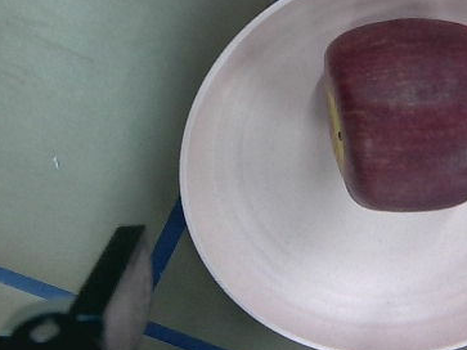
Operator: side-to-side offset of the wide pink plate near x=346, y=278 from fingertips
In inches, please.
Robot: 0.7 inches to the right
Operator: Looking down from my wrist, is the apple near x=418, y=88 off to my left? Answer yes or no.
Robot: no
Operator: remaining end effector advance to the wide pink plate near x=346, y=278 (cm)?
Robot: roughly 13.5 centimeters
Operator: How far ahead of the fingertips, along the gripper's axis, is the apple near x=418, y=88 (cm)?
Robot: roughly 5.8 centimeters
